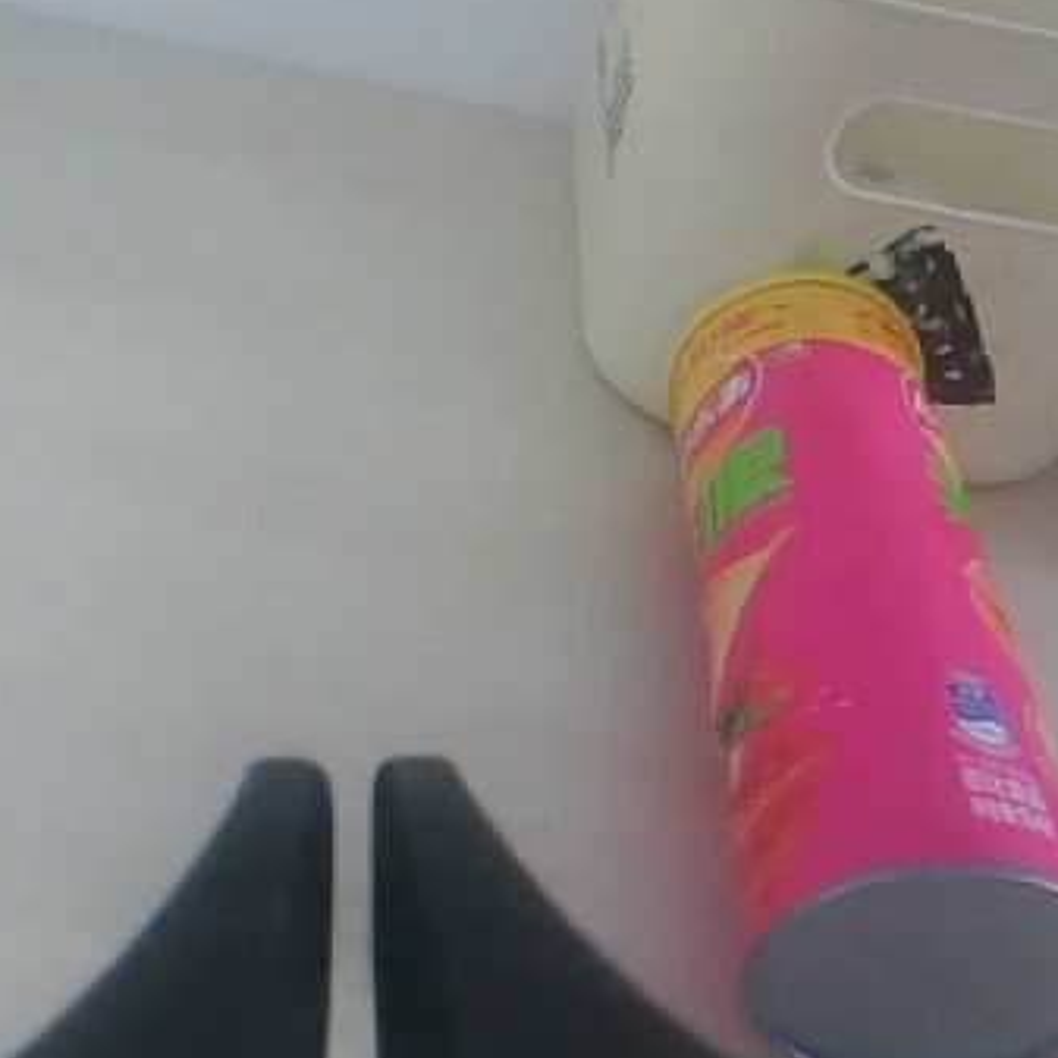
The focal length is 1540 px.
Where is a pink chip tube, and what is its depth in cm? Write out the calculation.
Pixel: (871, 679)
Endpoints: (720, 734), (1015, 644)
Size in the image = √((1015 - 720)² + (734 - 644)²) = 308 px
True size ≈ 6.2 cm
Depth = focal length · true size / size in the image = 1540 · 6.2 / 308 = 31.0 cm
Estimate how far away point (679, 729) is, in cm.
37.6
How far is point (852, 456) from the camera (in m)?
0.361
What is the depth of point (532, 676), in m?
0.382
